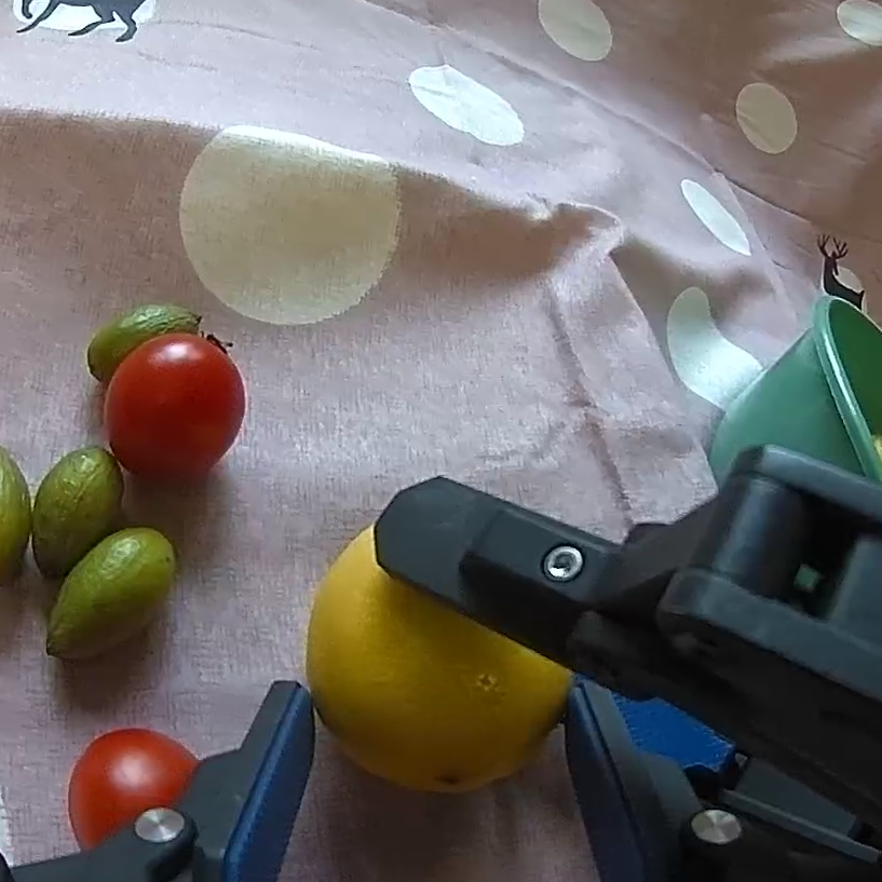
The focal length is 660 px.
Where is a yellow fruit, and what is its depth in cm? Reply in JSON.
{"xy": [433, 702], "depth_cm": 10.4}
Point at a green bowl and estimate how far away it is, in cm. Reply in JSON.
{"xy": [840, 390], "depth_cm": 16.0}
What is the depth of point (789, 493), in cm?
4.9
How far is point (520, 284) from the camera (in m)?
0.210
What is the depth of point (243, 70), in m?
0.213
